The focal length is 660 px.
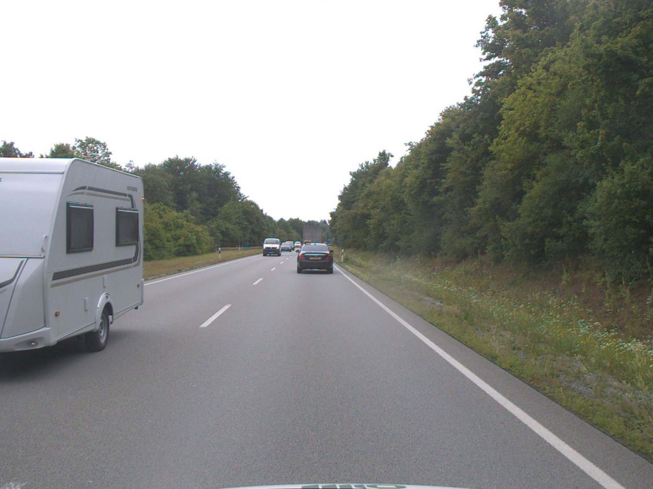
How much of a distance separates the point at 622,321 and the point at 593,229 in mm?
2594

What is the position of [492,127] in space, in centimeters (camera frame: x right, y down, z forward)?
(711, -478, 2826)

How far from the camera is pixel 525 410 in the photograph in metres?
6.16

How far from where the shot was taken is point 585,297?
52.6 feet

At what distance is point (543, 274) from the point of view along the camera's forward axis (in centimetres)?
2051

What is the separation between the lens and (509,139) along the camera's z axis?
21.7 m

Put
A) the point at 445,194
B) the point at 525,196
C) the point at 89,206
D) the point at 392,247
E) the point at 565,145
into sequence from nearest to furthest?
the point at 89,206 < the point at 565,145 < the point at 525,196 < the point at 445,194 < the point at 392,247

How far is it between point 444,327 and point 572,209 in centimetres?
857

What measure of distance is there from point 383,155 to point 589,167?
62.3 metres

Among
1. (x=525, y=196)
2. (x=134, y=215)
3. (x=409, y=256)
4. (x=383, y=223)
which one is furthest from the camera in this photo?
(x=383, y=223)

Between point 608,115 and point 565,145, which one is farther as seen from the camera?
point 565,145

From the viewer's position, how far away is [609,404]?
6.21 meters

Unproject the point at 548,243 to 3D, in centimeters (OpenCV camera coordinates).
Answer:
(629, -1, 1877)

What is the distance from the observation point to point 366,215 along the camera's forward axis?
69.0m

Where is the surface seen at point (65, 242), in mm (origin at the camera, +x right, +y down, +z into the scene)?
(-3454, -23, 8695)

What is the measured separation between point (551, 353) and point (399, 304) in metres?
7.15

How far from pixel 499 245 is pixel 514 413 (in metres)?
20.3

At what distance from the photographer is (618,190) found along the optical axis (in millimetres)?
14446

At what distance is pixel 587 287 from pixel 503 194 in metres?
6.28

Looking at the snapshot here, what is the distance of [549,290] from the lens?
59.8 feet

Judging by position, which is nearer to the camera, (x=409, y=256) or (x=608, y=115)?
(x=608, y=115)

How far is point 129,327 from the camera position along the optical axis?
10.5 meters

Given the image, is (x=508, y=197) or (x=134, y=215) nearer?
(x=134, y=215)
